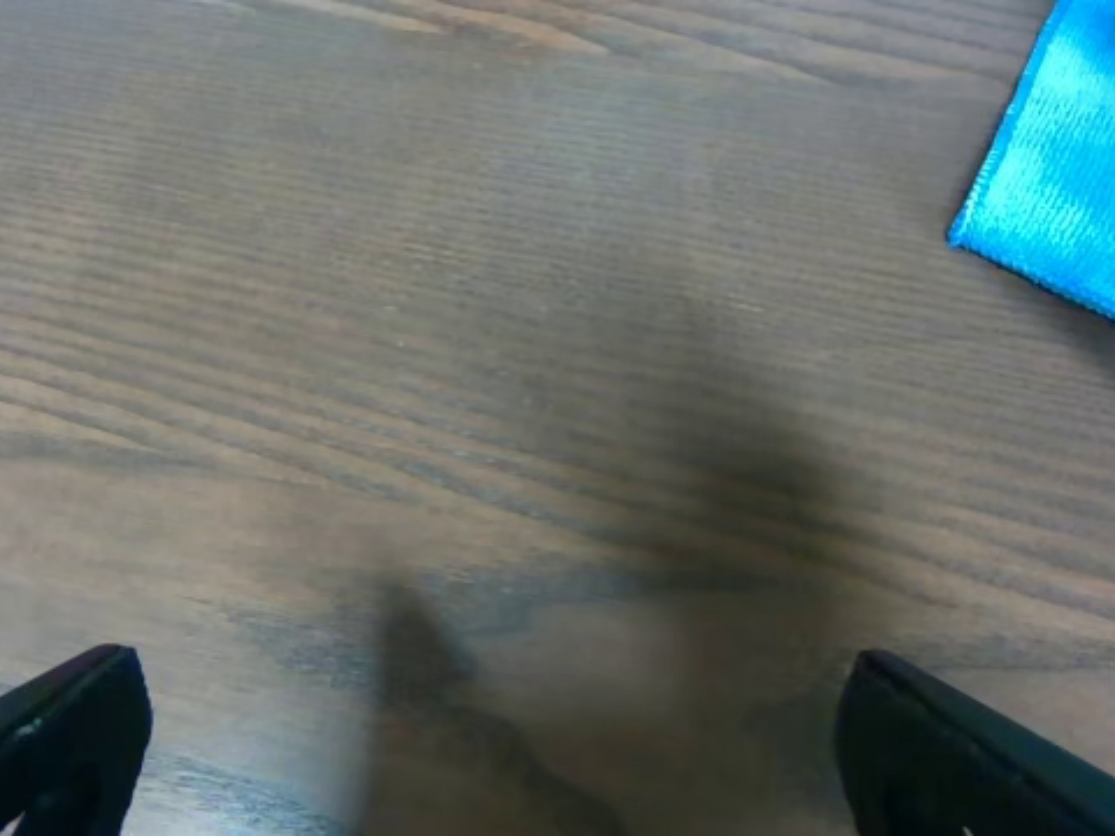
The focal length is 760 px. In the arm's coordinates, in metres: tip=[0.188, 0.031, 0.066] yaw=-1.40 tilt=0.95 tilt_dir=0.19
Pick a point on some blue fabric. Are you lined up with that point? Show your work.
Blue fabric: at (1090, 212)
Going straight down, the gripper lands at: (484, 745)
Gap right in the picture ≈ 0.181 m
Gap up in the picture ≈ 0.147 m
Picture right, in the arm's axes = (cos(yaw), sin(yaw)) = (cos(-1.40), sin(-1.40)) = (0.170, -0.985)
Picture up, in the arm's axes = (-sin(yaw), cos(yaw)) = (0.985, 0.170)
Move = gap right × picture right + gap up × picture up = 0.181 × (0.170, -0.985) + 0.147 × (0.985, 0.170) = (0.176, -0.153) m
Target = tip + move = (0.188, 0.031) + (0.176, -0.153) = (0.364, -0.122) m
Length of the move = √(0.176² + (-0.153)²) = 0.233 m
Lined up (within 0.02 m)? 0.233 ≥ 0.02, so no
